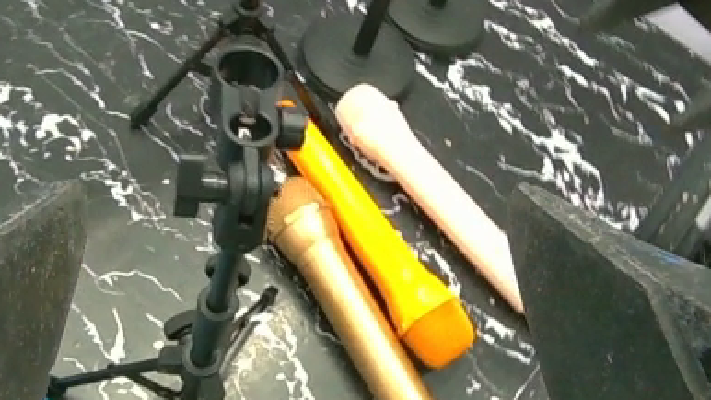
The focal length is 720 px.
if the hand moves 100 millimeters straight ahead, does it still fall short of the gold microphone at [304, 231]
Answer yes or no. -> Yes.
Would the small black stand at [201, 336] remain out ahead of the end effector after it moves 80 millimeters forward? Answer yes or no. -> No.
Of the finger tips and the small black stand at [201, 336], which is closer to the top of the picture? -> The finger tips are nearer the top of the picture than the small black stand at [201, 336].
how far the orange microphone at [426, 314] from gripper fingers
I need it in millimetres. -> 357 millimeters.
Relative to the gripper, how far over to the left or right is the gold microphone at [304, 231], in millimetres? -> 1 millimeter right.
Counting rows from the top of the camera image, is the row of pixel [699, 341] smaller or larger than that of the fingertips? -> The row number is larger for pixel [699, 341].
